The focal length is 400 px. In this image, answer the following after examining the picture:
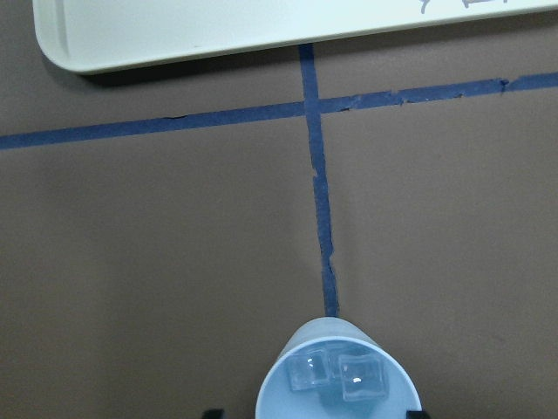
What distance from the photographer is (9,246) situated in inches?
11.24

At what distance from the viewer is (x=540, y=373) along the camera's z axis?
260 mm

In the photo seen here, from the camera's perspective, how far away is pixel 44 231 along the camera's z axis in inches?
11.19

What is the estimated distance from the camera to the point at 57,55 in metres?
0.28

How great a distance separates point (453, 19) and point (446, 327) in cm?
20.2

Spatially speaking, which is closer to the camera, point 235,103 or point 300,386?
point 300,386

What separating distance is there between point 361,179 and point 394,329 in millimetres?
102

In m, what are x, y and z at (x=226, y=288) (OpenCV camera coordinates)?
(-0.037, 0.055, 0.275)

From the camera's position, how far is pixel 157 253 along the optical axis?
278 millimetres

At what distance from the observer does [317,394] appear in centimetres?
25.9

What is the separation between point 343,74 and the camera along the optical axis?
27.3 centimetres

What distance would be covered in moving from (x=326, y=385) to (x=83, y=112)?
24.9 centimetres

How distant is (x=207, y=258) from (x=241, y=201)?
46mm

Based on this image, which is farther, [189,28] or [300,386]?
[189,28]

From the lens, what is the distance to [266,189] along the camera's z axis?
0.27 m

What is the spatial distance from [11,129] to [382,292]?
28.4 centimetres

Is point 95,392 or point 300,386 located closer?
point 300,386

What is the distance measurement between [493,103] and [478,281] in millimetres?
118

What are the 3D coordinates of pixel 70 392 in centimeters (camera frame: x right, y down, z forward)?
(-14.6, 12.8, 28.0)

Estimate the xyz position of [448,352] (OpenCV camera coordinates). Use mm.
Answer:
(110, 94, 264)

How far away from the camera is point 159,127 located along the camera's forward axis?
11.03 inches
